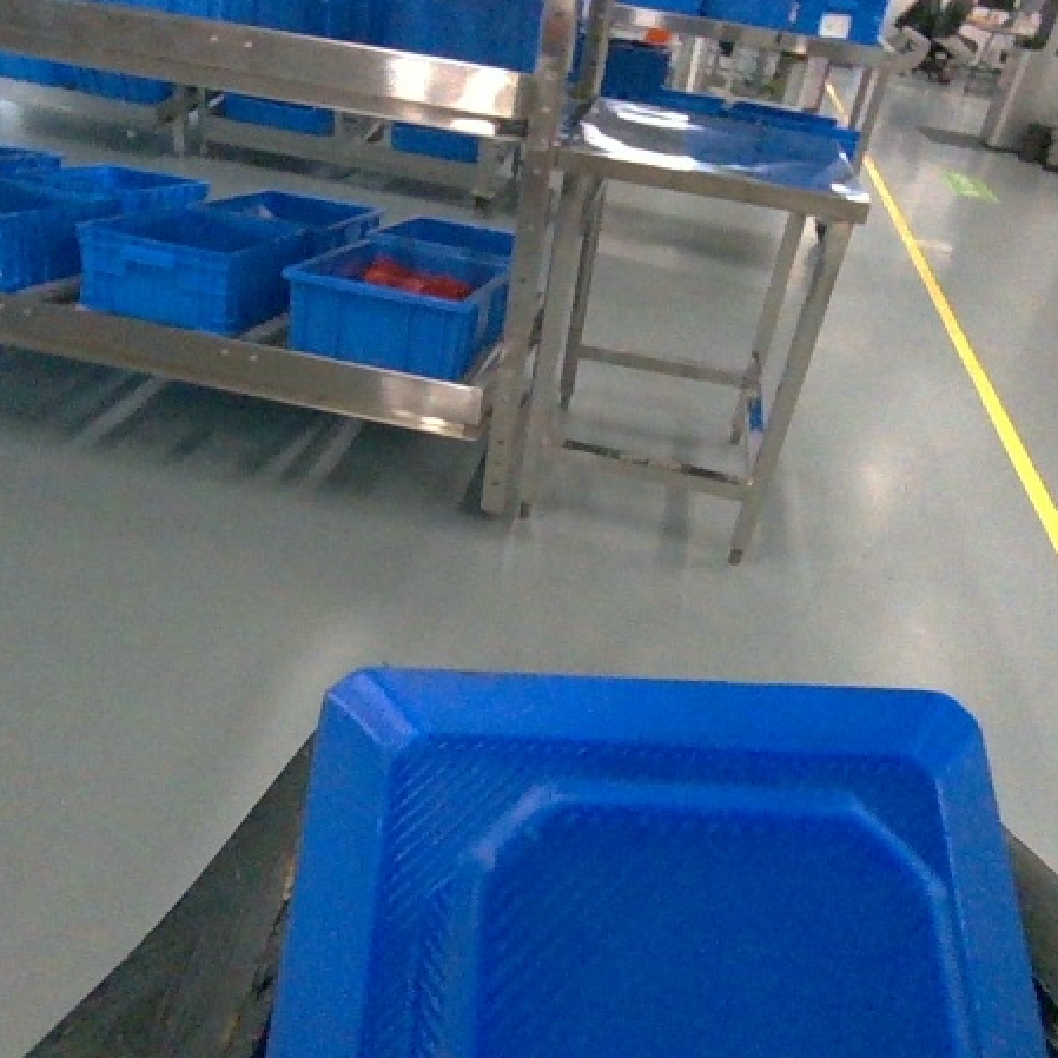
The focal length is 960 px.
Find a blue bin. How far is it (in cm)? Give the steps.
Position in the image: (616, 868)
Edge pixels: (300, 863), (1007, 863)
Size in the image = 1007 - 300 = 707 px
True size ~ 5.0 cm
Depth = focal length * true size / size in the image = 960 * 5.0 / 707 = 6.8 cm
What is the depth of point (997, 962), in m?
0.06
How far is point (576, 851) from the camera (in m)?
0.06
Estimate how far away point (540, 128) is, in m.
1.62
